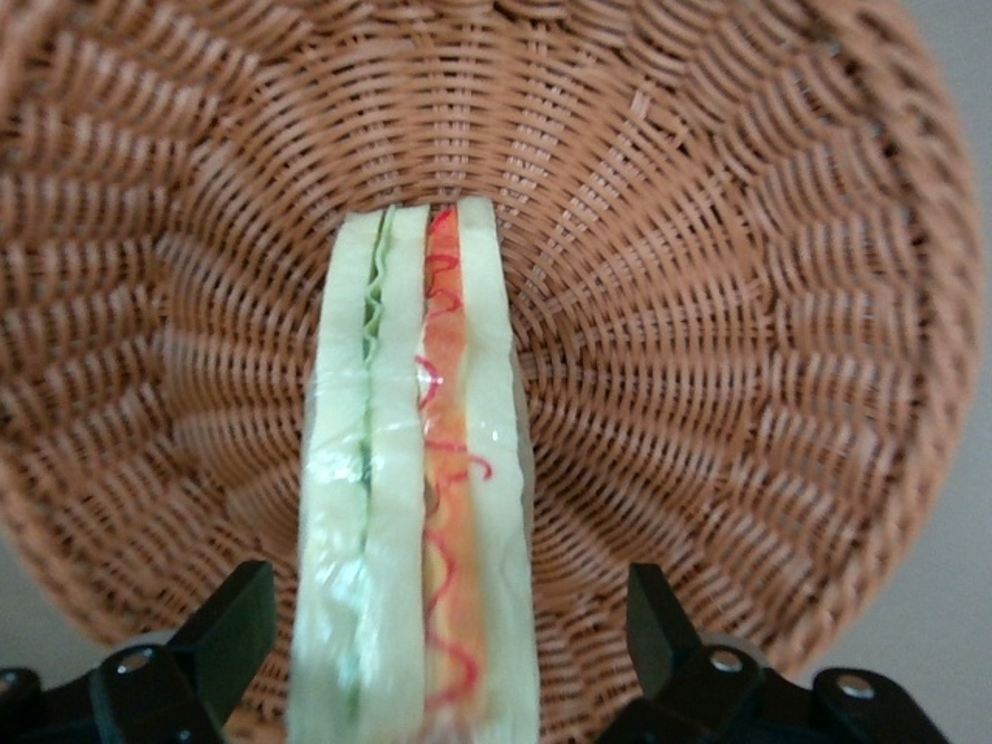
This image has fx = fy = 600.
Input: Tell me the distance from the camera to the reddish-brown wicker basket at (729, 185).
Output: 19.2 centimeters
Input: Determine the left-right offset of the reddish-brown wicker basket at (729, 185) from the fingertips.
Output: Right: 8.6 centimeters
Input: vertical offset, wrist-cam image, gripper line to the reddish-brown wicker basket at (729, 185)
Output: Up: 10.9 centimeters
